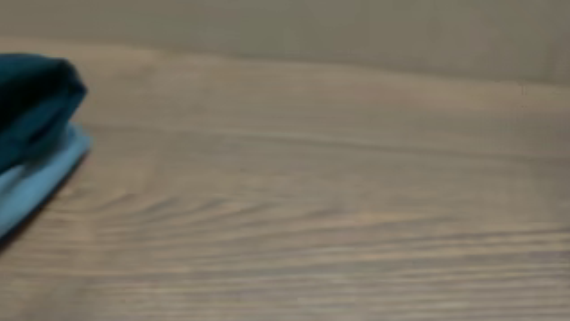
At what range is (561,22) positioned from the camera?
2.075 ft

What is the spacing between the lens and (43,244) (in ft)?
1.123

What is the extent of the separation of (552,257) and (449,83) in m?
0.268

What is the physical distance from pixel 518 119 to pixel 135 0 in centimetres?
39.7

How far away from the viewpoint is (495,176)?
19.02 inches

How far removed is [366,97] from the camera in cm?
57.3

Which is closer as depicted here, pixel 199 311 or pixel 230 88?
pixel 199 311

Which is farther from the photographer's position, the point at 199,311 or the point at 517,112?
the point at 517,112

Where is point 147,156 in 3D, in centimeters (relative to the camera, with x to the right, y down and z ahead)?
(-10.5, -0.3, 43.7)

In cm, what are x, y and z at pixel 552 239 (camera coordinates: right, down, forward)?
(18.7, 5.5, 42.3)

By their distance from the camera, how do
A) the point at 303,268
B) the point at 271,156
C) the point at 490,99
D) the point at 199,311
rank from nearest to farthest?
the point at 199,311 → the point at 303,268 → the point at 271,156 → the point at 490,99

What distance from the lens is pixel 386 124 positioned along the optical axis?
532 mm

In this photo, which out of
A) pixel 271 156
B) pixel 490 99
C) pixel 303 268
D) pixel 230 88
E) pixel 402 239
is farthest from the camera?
pixel 490 99

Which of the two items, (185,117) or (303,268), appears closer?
(303,268)

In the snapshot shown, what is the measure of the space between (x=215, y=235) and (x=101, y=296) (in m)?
0.085

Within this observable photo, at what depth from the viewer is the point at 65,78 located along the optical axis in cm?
36.6

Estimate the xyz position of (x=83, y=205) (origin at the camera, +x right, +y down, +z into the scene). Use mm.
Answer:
(-134, 30, 378)

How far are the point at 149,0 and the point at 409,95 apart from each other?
0.279 meters

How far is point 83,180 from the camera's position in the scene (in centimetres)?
40.2

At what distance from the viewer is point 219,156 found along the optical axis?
0.451 metres

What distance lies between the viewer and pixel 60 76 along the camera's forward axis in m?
0.360

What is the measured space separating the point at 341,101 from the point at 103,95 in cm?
22.1

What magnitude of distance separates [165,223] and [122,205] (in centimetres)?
3.3
